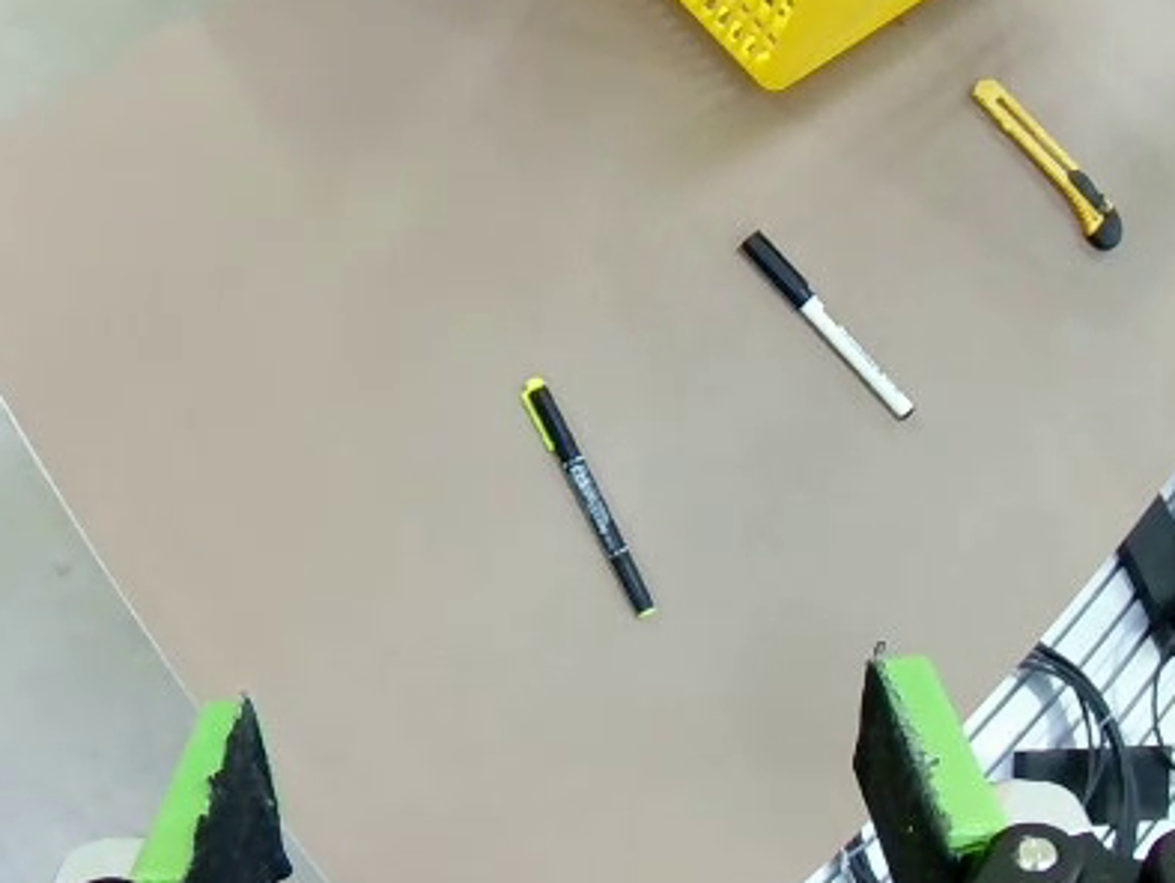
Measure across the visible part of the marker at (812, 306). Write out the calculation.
Actual size ≈ 13.7 cm
Endpoints: (748, 237), (911, 412)
Size in pixels = √((911 - 748)² + (412 - 237)²) = 239 px
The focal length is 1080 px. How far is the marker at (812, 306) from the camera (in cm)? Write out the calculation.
Depth = focal length · actual size / size in pixels = 1080 · 13.7 / 239 = 61.9 cm
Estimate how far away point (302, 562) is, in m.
0.519
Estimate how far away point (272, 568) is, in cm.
51.6
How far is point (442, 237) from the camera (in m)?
0.584
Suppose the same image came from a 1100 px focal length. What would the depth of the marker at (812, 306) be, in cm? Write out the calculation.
Depth = focal length · actual size / size in pixels = 1100 · 13.7 / 239 = 63.1 cm
